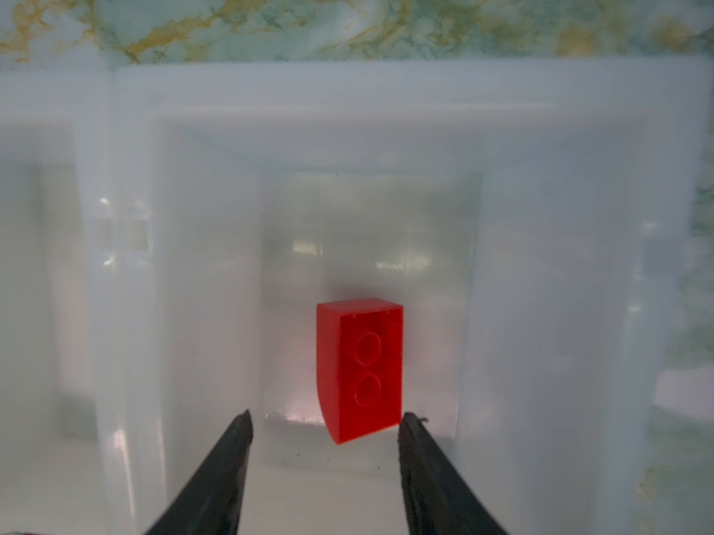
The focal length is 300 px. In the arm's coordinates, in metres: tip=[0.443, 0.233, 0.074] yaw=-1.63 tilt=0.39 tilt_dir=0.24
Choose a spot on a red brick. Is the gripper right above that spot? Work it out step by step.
Red brick: pixel (362, 370)
Going straight down, the gripper lands at: (325, 382)
Gap right in the image ≈ 0.015 m
Gap up in the image ≈ 0.007 m
Image right, in the arm's axes = (cos(yaw), sin(yaw)) = (cos(-1.63), sin(-1.63)) = (-0.059, -0.998)
Image up, in the arm's axes = (-sin(yaw), cos(yaw)) = (0.998, -0.059)
Move = gap right × image right + gap up × image up = 0.015 × (-0.059, -0.998) + 0.007 × (0.998, -0.059) = (0.006, -0.015) m
Target = tip + move = (0.443, 0.233) + (0.006, -0.015) = (0.449, 0.218) m
Length of the move = √(0.006² + (-0.015)²) = 0.016 m
Lined up (within 0.02 m)? 0.016 < 0.02, so yes
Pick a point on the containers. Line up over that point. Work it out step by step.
Containers: pixel (380, 92)
Going straight down, the gripper lands at: (325, 382)
Gap right in the image ≈ 0.016 m
Gap up in the image ≈ 0.085 m
Image right, in the arm's axes = (cos(yaw), sin(yaw)) = (cos(-1.63), sin(-1.63)) = (-0.059, -0.998)
Image up, in the arm's axes = (-sin(yaw), cos(yaw)) = (0.998, -0.059)
Move = gap right × image right + gap up × image up = 0.016 × (-0.059, -0.998) + 0.085 × (0.998, -0.059) = (0.084, -0.021) m
Target = tip + move = (0.443, 0.233) + (0.084, -0.021) = (0.527, 0.212) m
Length of the move = √(0.084² + (-0.021)²) = 0.087 m
Lined up to begin with (within 0.02 m)? 0.087 ≥ 0.02, so no
